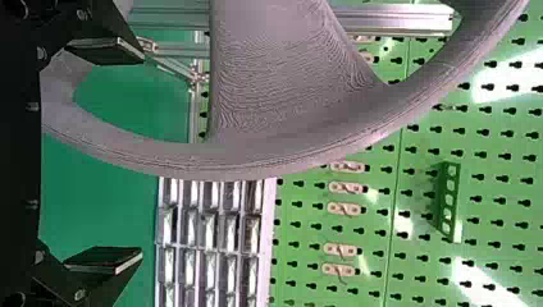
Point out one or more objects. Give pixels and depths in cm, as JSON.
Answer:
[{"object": "stand", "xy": [404, 19], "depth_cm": 22.0}]

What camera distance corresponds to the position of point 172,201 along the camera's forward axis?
0.54 m

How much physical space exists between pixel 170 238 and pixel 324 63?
502 mm

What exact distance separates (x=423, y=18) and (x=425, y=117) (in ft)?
1.49

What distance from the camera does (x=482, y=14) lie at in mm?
109

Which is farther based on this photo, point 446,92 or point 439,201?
point 439,201

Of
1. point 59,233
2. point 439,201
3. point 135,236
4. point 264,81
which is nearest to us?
point 264,81

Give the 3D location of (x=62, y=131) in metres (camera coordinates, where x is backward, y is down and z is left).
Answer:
(-0.111, -0.010, 0.086)

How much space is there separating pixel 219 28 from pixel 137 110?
40.4cm

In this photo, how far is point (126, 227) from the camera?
18.27 inches

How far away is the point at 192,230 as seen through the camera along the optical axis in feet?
1.74

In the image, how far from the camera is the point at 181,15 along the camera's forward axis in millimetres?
256

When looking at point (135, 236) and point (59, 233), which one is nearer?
point (59, 233)

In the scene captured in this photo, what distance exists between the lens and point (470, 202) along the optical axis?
610mm

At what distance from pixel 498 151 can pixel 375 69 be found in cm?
32.2

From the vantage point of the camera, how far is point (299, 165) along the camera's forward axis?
0.11m

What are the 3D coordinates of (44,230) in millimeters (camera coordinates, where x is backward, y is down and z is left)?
(-317, 87, 265)

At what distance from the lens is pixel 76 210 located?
0.36 m
